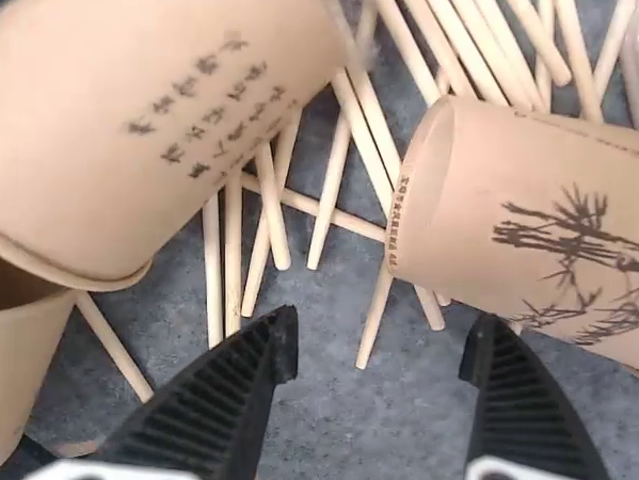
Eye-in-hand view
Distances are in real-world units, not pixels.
From point (331,256) to point (148,418) it is 10.7 cm.
The depth of point (491,232) is 11.9 cm.
Ranking point (600,315) and point (527,89) by depth, the farther comes out as point (527,89).
The depth of point (422,258) is 12.9 cm.
